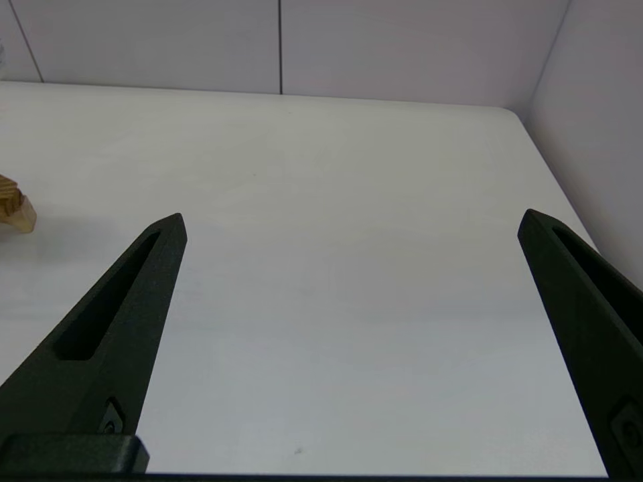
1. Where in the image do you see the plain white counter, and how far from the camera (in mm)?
[311, 201], 471 mm
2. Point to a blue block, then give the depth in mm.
not in the image
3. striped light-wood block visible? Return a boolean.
true
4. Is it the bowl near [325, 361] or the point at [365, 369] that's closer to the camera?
not visible
